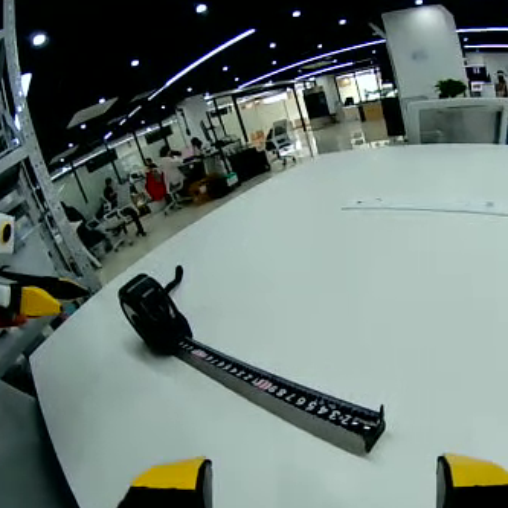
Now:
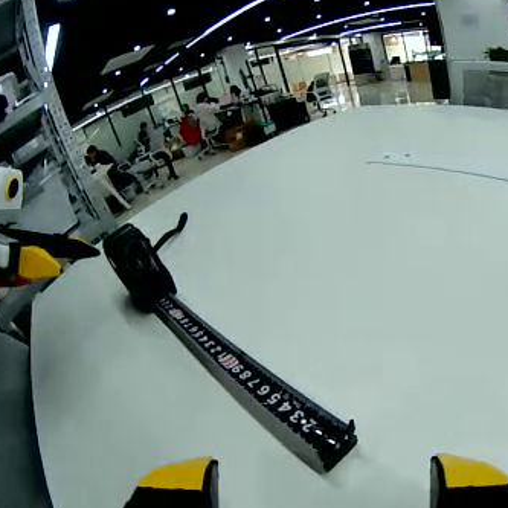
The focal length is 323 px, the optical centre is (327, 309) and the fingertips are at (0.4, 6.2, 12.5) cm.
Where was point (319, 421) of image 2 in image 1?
[354, 415]
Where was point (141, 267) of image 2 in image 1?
[162, 314]
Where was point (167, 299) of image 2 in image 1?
[185, 342]
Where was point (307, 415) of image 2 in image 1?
[343, 413]
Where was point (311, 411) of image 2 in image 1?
[346, 408]
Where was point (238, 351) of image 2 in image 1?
[269, 375]
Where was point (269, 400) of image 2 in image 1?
[308, 407]
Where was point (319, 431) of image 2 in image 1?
[355, 422]
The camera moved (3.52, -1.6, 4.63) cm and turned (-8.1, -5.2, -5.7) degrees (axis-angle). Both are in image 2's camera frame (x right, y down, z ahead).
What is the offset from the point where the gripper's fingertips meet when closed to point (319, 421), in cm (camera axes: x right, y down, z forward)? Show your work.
In image 1: (354, 415)
Lens distortion: small
With the camera's turn undone = (354, 415) rotated by (8.1, 5.2, 5.7) degrees = (374, 371)
Parallax in x = 374 − 319 = 55 px
Pixels from centre = 374 − 327 = 47 px
Depth = (focal length × move right − pixels from centre × move ahead) / parallax = (323 × 3.52 − 47 × 4.63) / 55 = (1136.96 − 217.61) / 55 = 919.35 / 55 = 16.7 cm
Right of the camera ≈ -0.4 cm
Down from the camera ≈ 6.1 cm
From the fingertips = (right, down, depth) − fingertips = (-0.4, 6.1, 16.7) − (0.4, 6.2, 12.5) = (-0.8, -0.1, 4.2) cm
Between the fingers? no
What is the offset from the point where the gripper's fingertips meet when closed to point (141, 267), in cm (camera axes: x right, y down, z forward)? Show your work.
In image 1: (162, 314)
Lens distortion: too large to triangulate
Depth ≈ 28.4 cm
Right of the camera ≈ -18.7 cm
Down from the camera ≈ -4.2 cm
From the fingertips = (right, down, depth) − fingertips = (-18.7, -4.2, 28.4) − (0.4, 6.2, 12.5) = (-19.1, -10.4, 15.9) cm
Between the fingers? no
